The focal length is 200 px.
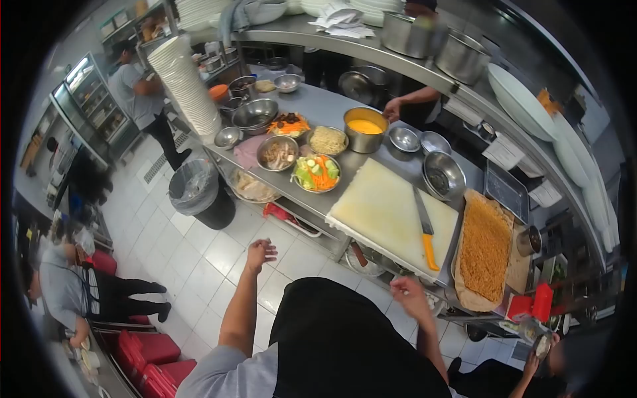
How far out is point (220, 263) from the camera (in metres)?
1.41

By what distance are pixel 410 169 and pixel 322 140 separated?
40.9 centimetres

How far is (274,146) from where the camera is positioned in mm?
793

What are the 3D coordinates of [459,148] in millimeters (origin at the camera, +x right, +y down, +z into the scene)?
(1250, -557, 1486)

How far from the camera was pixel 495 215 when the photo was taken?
0.71 meters

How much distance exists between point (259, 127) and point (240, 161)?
0.18 m

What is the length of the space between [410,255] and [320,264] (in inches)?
36.77

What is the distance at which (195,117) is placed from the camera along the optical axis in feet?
2.22

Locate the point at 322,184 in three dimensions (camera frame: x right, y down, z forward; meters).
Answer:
(-0.002, -0.089, 0.711)

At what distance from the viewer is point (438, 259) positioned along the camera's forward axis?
61.4cm

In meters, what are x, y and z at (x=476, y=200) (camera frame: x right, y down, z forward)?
(0.707, -0.044, 0.741)

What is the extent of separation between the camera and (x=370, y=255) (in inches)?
39.41

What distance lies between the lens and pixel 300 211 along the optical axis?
1071 millimetres

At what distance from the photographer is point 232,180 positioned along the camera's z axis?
97.9 cm

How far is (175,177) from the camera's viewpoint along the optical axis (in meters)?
1.13

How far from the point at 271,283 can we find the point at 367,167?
1103 mm

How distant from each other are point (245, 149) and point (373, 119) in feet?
1.90

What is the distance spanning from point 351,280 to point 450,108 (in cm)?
128.8
